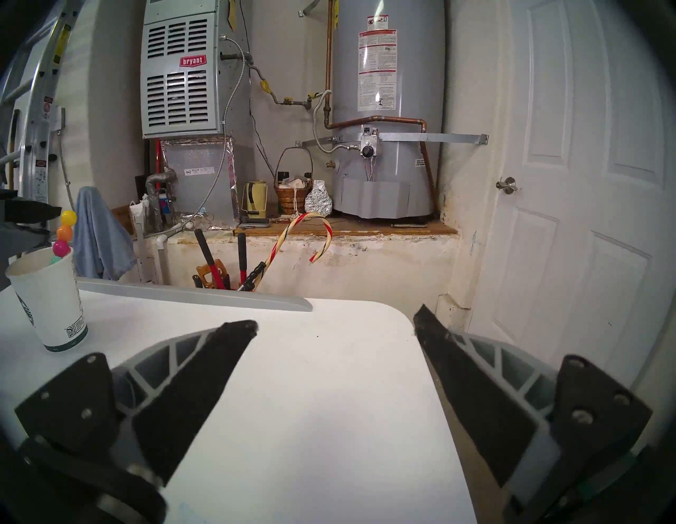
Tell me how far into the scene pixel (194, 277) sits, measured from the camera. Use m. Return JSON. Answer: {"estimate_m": 1.106}
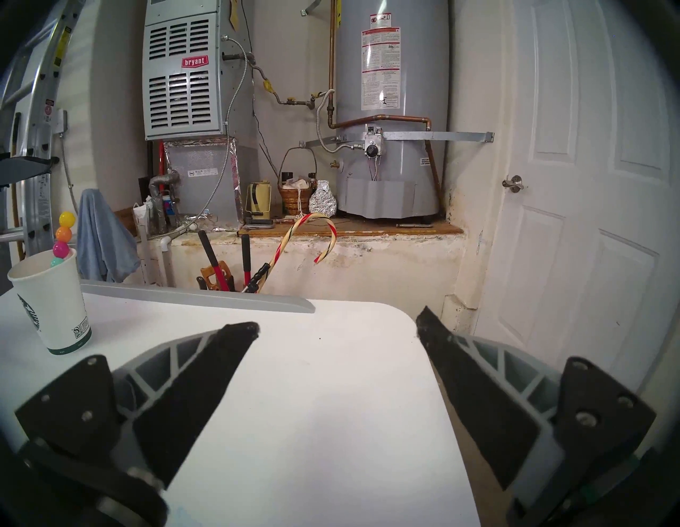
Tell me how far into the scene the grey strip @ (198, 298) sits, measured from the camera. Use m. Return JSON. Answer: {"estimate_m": 0.305}
